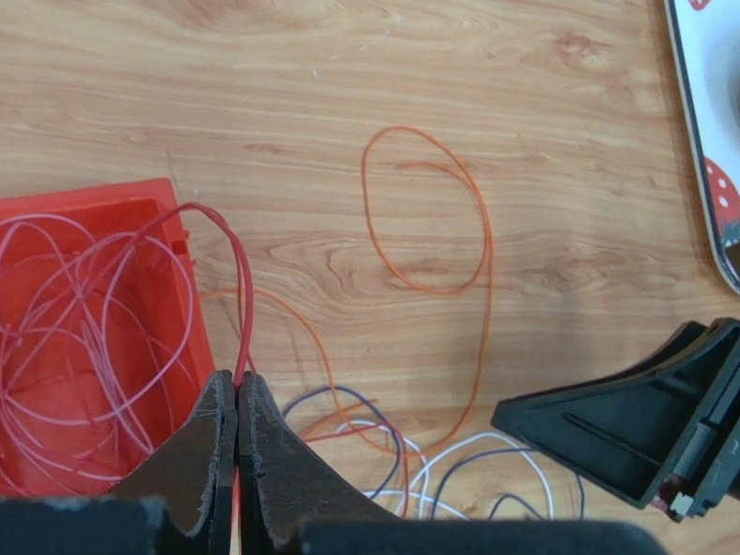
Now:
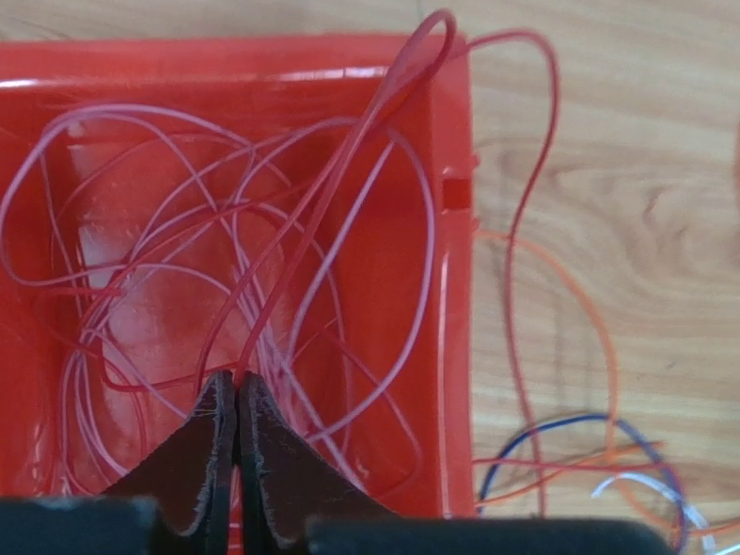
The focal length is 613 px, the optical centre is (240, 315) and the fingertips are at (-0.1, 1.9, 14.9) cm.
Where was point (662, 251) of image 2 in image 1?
[343, 285]
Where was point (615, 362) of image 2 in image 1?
[329, 353]
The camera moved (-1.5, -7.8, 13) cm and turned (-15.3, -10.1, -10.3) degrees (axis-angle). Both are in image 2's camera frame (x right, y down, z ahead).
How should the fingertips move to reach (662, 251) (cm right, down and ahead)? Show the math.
In image 1: (343, 285)
Lens distortion: small
Without the rotation = (343, 285) rotated by (15.3, 10.1, 10.3) degrees = (487, 141)
Disparity in x = 487 - 662 = -175 px
Pixels from centre = 487 - 240 = 247 px
Depth = (focal length × move right - pixels from centre × move ahead) / disparity = (613 × (-1.5) - 247 × 13) / (-175) = (-919.5 - 3211) / (-175) = -4130.5 / (-175) = 23.6 cm
Right of the camera ≈ 16.5 cm
Down from the camera ≈ -2.5 cm
Offset = (right, down, depth) - fingertips = (16.5, -2.5, 23.6) - (-0.1, 1.9, 14.9) = (16.6, -4.4, 8.7) cm
Is that point where the fingertips would close? no
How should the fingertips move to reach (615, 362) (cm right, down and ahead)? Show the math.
In image 1: (329, 353)
Lens distortion: small
Without the rotation = (329, 353) rotated by (15.3, 10.1, 10.3) degrees = (452, 213)
Disparity in x = 452 - 615 = -163 px
Pixels from centre = 452 - 240 = 212 px
Depth = (focal length × move right - pixels from centre × move ahead) / disparity = (613 × (-1.5) - 212 × 13) / (-163) = (-919.5 - 2756) / (-163) = -3675.5 / (-163) = 22.5 cm
Right of the camera ≈ 13.9 cm
Down from the camera ≈ 1.8 cm
Offset = (right, down, depth) - fingertips = (13.9, 1.8, 22.5) - (-0.1, 1.9, 14.9) = (14.0, -0.1, 7.6) cm
Is that point where the fingertips would close? no
